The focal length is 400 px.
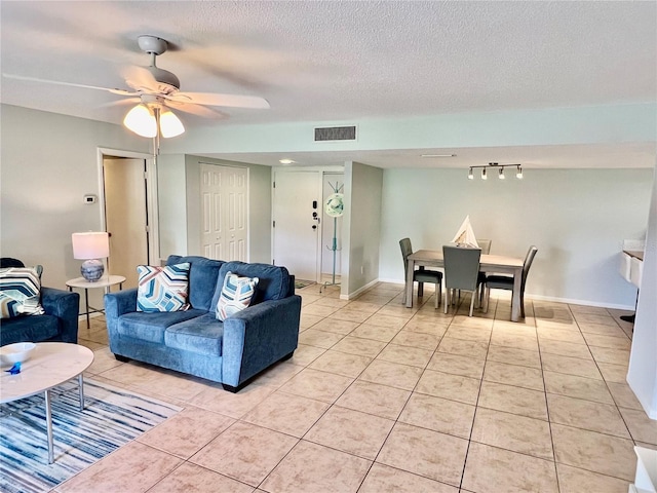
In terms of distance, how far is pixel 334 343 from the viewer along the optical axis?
3.98 m

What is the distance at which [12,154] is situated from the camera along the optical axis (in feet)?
12.2

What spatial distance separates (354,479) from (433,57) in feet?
7.72

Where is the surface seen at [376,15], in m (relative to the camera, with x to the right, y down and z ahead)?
(0.22, -1.05, 1.81)

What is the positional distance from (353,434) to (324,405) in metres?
0.39

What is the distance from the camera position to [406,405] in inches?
111

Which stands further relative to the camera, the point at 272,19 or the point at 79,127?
the point at 79,127

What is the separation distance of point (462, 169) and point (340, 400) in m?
4.58

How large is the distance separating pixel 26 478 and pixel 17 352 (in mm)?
704

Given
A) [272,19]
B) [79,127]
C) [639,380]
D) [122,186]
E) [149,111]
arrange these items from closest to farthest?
1. [272,19]
2. [149,111]
3. [639,380]
4. [79,127]
5. [122,186]

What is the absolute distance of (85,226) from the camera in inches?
175

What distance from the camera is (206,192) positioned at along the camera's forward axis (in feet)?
18.6

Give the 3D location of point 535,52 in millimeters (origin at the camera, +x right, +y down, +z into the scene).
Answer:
(1131, -1058, 2164)

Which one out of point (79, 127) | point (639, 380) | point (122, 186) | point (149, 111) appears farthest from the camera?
point (122, 186)

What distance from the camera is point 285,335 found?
11.0ft

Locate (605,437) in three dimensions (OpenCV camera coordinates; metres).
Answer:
(1.73, 1.19, 2.48)

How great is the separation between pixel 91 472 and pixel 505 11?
118 inches

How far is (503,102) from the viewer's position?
3.19 m

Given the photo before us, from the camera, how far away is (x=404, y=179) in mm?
6621

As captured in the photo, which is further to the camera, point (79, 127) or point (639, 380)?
point (79, 127)

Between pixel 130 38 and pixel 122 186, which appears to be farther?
pixel 122 186

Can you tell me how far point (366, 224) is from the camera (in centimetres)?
624

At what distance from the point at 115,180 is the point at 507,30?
5079 mm
